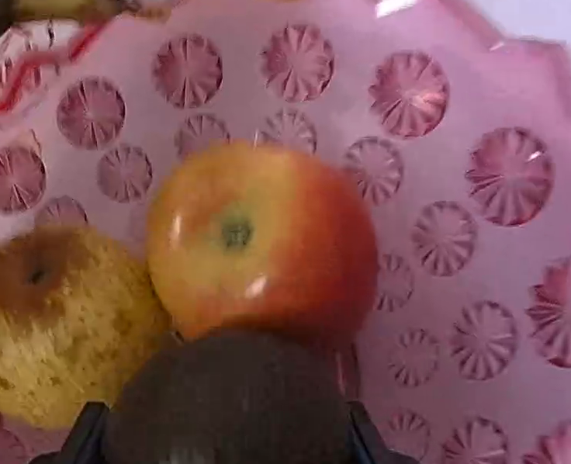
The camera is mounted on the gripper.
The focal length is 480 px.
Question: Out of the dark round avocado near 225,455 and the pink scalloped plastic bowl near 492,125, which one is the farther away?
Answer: pink scalloped plastic bowl

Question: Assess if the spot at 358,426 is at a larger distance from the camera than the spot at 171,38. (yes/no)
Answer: no

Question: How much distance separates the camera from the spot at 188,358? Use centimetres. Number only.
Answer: 9.4

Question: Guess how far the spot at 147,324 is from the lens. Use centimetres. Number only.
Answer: 13.2

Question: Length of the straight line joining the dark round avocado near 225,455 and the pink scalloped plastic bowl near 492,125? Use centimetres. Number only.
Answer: 11.8

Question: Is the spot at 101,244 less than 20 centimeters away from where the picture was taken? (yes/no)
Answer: yes

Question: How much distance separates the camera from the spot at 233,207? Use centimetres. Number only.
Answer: 12.4

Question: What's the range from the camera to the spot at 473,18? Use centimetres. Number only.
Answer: 13.1

